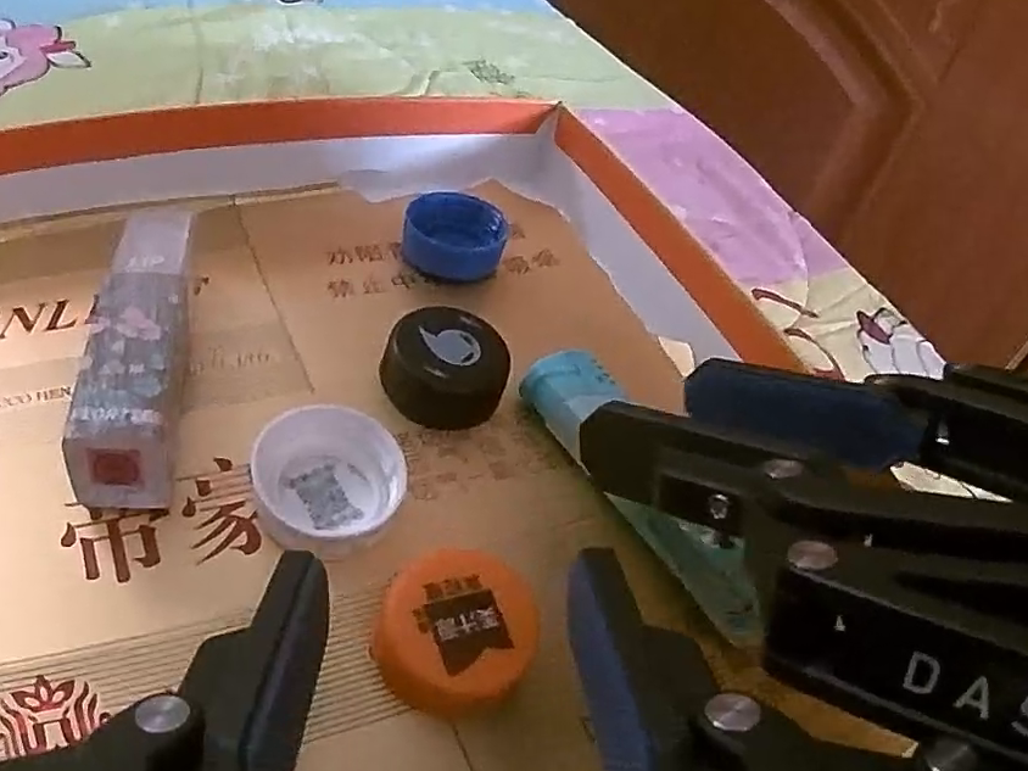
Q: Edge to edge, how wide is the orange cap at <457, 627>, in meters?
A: Around 0.029 m, I'd say.
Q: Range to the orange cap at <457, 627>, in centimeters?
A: I'd say 12.7 cm.
